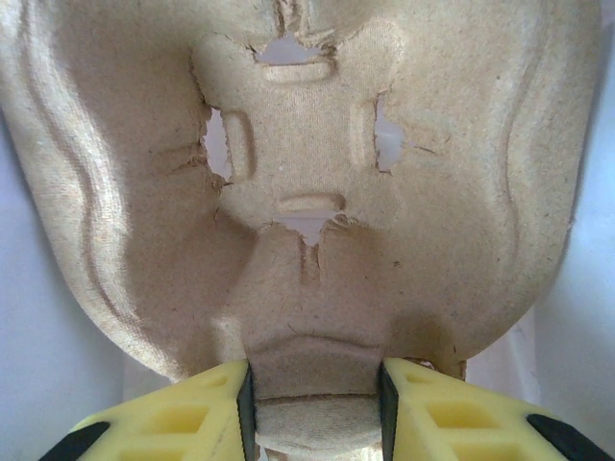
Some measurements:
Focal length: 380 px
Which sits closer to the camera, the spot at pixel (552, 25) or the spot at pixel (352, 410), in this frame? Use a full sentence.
Of the spot at pixel (552, 25) and the spot at pixel (352, 410), the camera is closer to the spot at pixel (552, 25).
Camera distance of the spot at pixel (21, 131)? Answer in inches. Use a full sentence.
Relative to the camera, the spot at pixel (21, 131) sits at a depth of 3 inches.
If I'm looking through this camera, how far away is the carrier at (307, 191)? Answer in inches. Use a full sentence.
In camera coordinates, the carrier at (307, 191) has a depth of 4 inches.
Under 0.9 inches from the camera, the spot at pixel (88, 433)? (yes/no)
no
